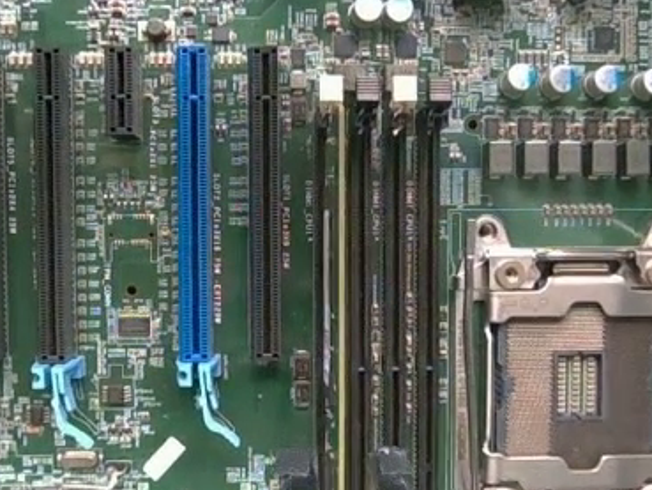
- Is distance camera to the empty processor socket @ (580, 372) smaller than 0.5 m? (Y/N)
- Y
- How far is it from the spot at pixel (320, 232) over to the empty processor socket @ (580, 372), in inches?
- 3.6 in
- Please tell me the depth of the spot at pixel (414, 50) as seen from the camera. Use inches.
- 8.3 in
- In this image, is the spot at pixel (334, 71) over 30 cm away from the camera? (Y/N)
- N
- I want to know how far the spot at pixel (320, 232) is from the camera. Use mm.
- 209 mm
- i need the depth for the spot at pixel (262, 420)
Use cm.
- 21.0 cm
